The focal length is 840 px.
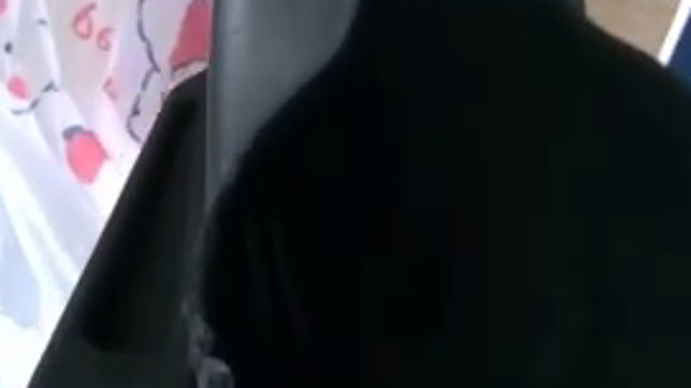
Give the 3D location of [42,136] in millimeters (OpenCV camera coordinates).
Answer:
(-126, -24, 334)

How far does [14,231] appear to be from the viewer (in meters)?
0.299

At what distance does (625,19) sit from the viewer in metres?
0.309

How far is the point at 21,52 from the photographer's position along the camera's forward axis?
0.336 metres

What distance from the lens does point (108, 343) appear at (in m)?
0.082

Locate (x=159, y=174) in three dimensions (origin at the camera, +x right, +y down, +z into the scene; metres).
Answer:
(-0.023, -0.002, 0.099)

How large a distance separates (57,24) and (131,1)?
3.6cm

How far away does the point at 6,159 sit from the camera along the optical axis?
0.301 metres

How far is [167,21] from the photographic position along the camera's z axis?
0.375 meters

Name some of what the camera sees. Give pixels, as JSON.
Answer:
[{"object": "round black cap", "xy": [490, 284]}]

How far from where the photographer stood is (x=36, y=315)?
28.4 cm

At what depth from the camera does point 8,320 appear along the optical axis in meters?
0.272
